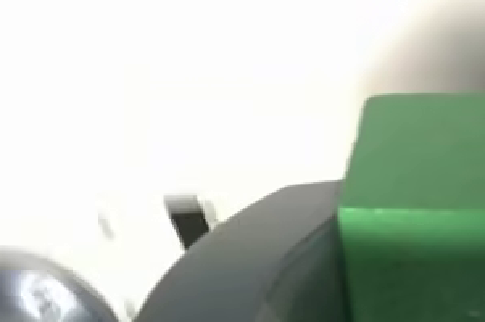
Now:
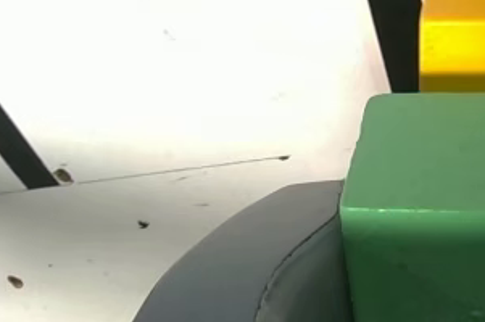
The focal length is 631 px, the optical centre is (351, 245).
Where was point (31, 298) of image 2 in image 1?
out of view
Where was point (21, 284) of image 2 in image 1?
out of view
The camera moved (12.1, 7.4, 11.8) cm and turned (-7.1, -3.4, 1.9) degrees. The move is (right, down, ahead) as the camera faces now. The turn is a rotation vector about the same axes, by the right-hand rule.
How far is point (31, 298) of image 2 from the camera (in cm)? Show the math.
In image 1: out of view, so can't triangulate
Estimated depth ≈ 37.3 cm
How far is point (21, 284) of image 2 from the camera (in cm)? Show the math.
In image 1: out of view, so can't triangulate
Estimated depth ≈ 36.4 cm
